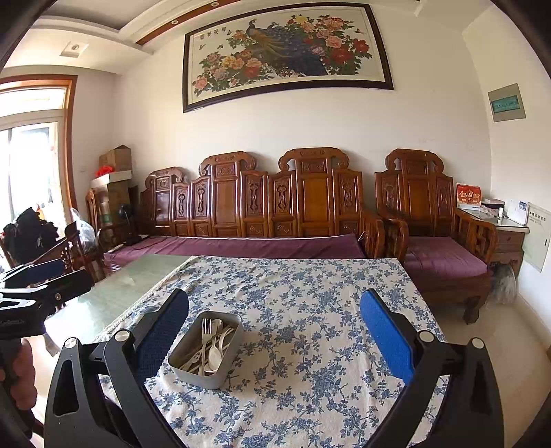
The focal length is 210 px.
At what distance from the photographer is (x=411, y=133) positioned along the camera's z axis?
1.251 meters

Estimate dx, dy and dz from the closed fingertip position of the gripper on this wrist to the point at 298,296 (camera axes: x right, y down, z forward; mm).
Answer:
(75, 169, 530)

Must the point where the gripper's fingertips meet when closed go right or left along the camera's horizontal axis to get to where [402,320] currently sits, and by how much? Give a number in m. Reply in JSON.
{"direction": "right", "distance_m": 0.058}

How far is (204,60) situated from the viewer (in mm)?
1400

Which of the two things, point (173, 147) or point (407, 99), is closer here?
point (407, 99)

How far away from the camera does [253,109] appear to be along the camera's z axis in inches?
58.95

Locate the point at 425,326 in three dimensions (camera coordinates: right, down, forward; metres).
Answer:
(0.412, 0.254, 0.426)

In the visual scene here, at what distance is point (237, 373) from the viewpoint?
15.17 inches

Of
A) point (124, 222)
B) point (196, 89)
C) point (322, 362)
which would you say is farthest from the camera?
point (124, 222)

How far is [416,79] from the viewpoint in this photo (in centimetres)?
108.1

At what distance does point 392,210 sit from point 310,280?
3.293ft

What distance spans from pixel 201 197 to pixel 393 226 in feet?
4.861

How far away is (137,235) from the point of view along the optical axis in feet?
5.899

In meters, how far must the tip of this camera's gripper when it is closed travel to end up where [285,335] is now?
0.432

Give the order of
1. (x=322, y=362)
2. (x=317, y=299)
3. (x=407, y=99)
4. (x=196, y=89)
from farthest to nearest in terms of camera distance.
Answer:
(x=196, y=89) > (x=407, y=99) > (x=317, y=299) > (x=322, y=362)

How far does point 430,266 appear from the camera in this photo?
85.4cm

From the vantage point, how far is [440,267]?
82.7 cm

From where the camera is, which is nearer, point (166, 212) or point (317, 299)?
point (317, 299)

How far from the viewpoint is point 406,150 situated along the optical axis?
1276 millimetres

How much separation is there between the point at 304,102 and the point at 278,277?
133.0 cm

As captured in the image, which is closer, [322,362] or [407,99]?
[322,362]

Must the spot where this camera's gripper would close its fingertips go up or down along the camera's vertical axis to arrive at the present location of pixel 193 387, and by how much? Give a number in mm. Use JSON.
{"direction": "down", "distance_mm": 293}

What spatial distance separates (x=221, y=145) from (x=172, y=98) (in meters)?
0.807

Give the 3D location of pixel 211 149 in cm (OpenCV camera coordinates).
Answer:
(-53.8, -71.4, 167.2)

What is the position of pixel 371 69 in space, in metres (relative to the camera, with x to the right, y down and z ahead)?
(0.755, -1.267, 1.155)

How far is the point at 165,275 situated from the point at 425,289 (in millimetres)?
1248

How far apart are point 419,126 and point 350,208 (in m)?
0.909
